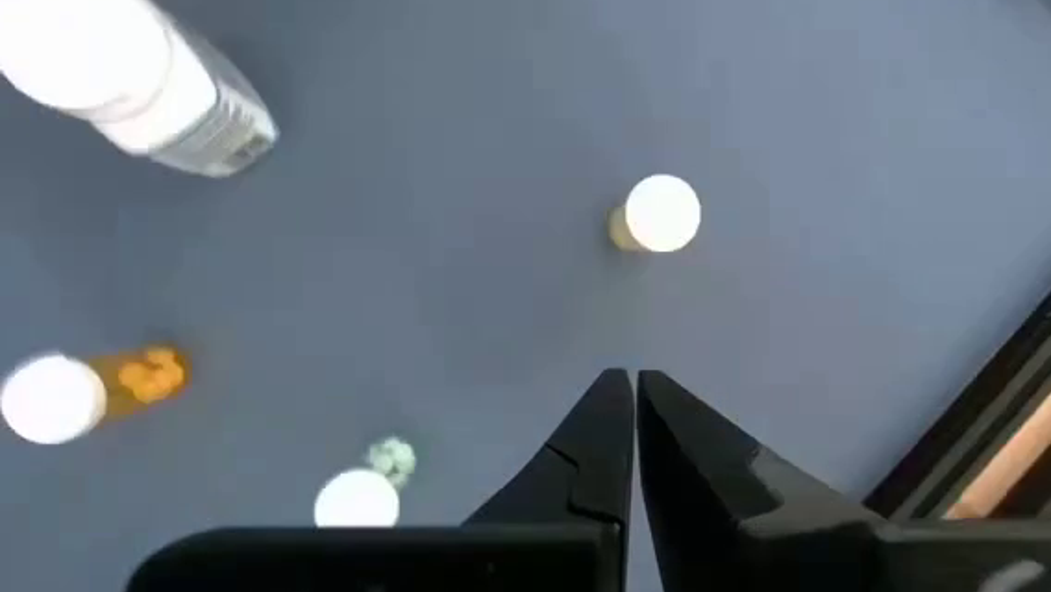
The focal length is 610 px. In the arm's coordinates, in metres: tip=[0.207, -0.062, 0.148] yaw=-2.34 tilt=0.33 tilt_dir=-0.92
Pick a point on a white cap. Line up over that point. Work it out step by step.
White cap: at (50, 393)
Where the gripper would land: (593, 328)
Error right in the image ≈ -0.178 m
Error up in the image ≈ -0.014 m
Image right, in the arm's axes = (cos(yaw), sin(yaw)) = (cos(-2.34), sin(-2.34)) = (-0.696, -0.718)
Image up, in the arm's axes = (-sin(yaw), cos(yaw)) = (0.718, -0.696)
Move = error right * image right + error up * image up = -0.178 * (-0.696, -0.718) + (-0.014) * (0.718, -0.696) = (0.114, 0.138) m
Target = tip + move = (0.207, -0.062) + (0.114, 0.138) = (0.321, 0.076) m
Length of the move = sqrt(0.114^2 + 0.138^2) = 0.179 m
Lined up to begin with (within 0.02 m)? 0.179 >= 0.02, so no
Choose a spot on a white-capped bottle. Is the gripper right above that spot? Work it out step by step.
White-capped bottle: at (100, 56)
Where the gripper would land: (593, 328)
Error right in the image ≈ -0.145 m
Error up in the image ≈ 0.085 m
Image right, in the arm's axes = (cos(yaw), sin(yaw)) = (cos(-2.34), sin(-2.34)) = (-0.696, -0.718)
Image up, in the arm's axes = (-sin(yaw), cos(yaw)) = (0.718, -0.696)
Move = error right * image right + error up * image up = -0.145 * (-0.696, -0.718) + 0.085 * (0.718, -0.696) = (0.162, 0.045) m
Target = tip + move = (0.207, -0.062) + (0.162, 0.045) = (0.369, -0.017) m
Length of the move = sqrt(0.162^2 + 0.045^2) = 0.168 m
Lined up (within 0.02 m)? 0.168 >= 0.02, so no
